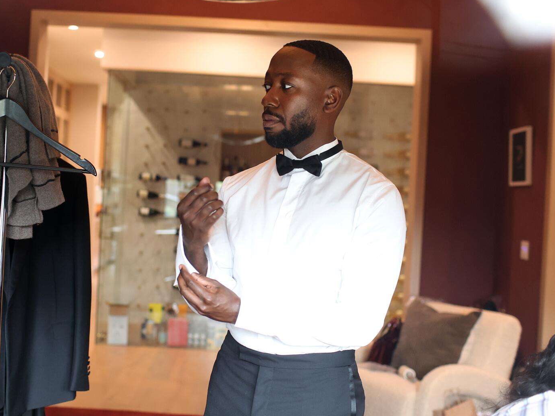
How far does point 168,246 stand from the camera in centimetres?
617

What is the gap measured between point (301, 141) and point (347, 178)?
0.49 feet

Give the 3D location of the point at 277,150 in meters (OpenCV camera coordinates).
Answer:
(0.00, -0.56, 6.05)

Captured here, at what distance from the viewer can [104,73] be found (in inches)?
250

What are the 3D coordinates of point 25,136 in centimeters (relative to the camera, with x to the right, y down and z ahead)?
(-80, -23, 193)

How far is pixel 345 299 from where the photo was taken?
140 cm

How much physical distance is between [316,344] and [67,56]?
24.6 feet

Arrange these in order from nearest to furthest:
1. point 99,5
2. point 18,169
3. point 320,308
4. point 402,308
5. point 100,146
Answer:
point 320,308 < point 18,169 < point 99,5 < point 402,308 < point 100,146

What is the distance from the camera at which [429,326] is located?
11.9 ft

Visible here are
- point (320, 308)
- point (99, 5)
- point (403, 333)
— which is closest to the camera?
point (320, 308)

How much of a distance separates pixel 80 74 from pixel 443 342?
7612 mm

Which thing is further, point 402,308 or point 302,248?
point 402,308

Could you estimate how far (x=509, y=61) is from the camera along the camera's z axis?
15.8ft

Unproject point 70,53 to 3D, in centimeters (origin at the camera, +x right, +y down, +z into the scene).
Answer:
(-264, -198, 776)

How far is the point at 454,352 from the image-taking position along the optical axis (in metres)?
3.48

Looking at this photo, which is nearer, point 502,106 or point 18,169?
point 18,169

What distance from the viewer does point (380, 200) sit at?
1468 millimetres

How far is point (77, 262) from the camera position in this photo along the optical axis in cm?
219

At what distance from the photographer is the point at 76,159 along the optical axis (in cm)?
176

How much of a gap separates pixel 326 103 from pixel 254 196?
309 mm

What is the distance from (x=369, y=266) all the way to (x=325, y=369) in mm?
271

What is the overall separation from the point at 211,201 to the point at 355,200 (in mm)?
346

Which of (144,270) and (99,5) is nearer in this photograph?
(99,5)
